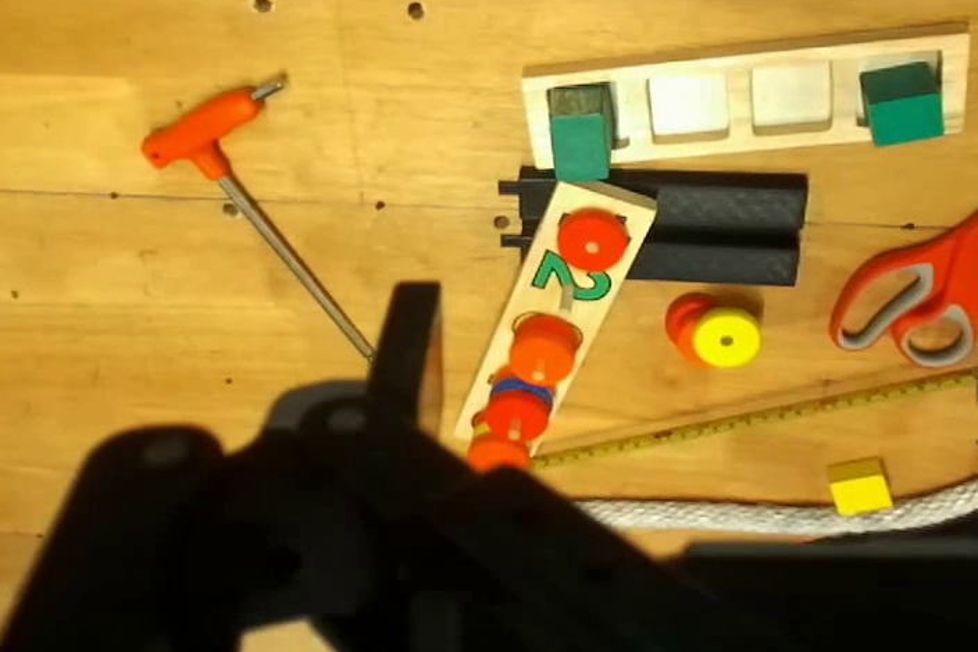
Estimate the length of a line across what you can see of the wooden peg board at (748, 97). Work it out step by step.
Physical span ≈ 5.5 cm
Edge pixels: (743, 45), (754, 149)
Span in pixels = sqrt((754 - 743)^2 + (149 - 45)^2) = 105 px
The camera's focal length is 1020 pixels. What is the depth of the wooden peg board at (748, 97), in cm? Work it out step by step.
Distance from the camera = focal length * physical span / span in pixels = 1020 * 5.5 / 105 = 53.4 cm
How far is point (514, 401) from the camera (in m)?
0.573
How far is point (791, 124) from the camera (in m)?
0.520
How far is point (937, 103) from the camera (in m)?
0.474
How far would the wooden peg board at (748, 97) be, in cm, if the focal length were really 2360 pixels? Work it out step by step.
Distance from the camera = focal length * physical span / span in pixels = 2360 * 5.5 / 105 = 123.6 cm
